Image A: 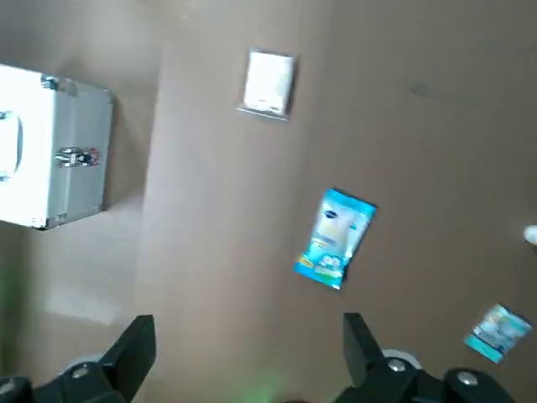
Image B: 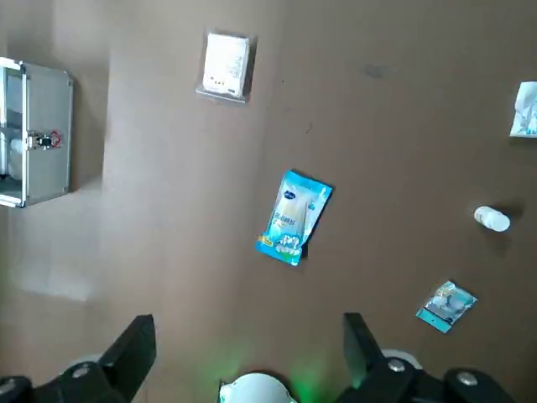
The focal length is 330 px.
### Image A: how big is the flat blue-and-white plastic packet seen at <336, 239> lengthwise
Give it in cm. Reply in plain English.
Approximately 17.9 centimetres.

